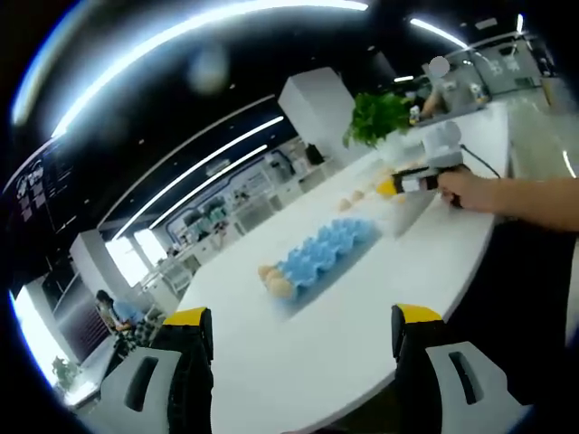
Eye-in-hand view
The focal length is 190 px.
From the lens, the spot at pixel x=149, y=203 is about 4.07 meters away.
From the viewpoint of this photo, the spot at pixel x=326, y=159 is 3.49 meters away.
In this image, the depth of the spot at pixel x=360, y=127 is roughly 0.77 meters.
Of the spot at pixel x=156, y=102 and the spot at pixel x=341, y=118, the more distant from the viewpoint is the spot at pixel x=341, y=118.
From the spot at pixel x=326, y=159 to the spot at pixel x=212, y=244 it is 2.50 meters.
